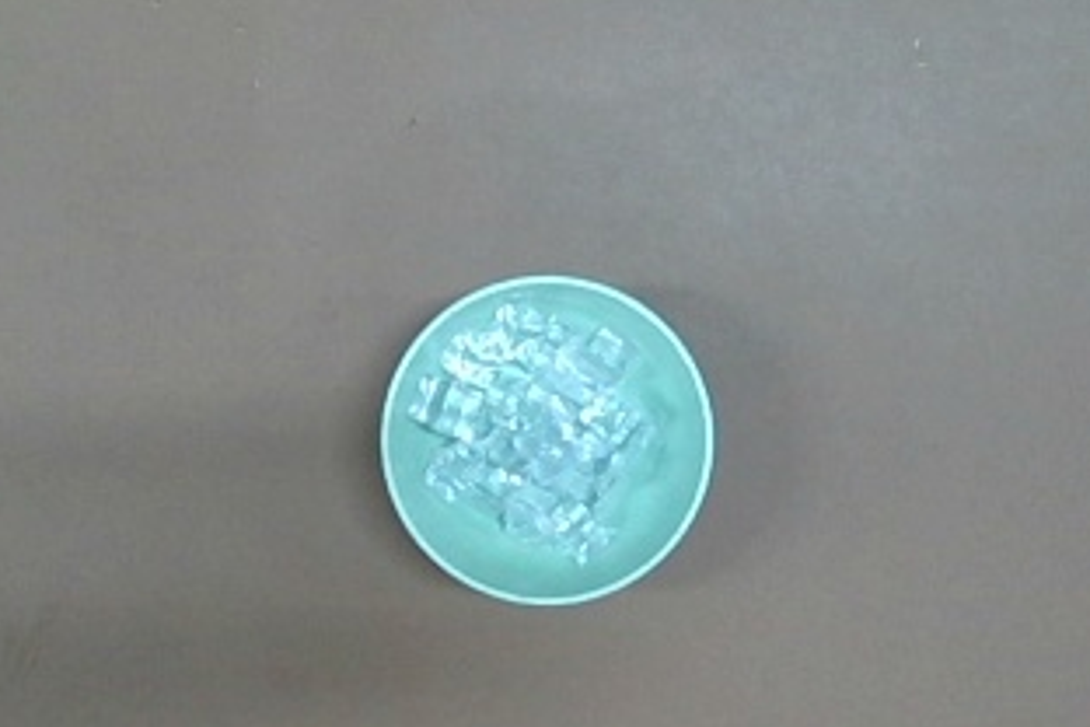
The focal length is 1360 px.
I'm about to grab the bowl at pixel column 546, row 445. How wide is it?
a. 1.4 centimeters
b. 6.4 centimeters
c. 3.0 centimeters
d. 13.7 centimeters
d.
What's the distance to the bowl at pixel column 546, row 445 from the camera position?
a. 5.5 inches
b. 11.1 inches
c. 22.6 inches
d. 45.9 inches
c.
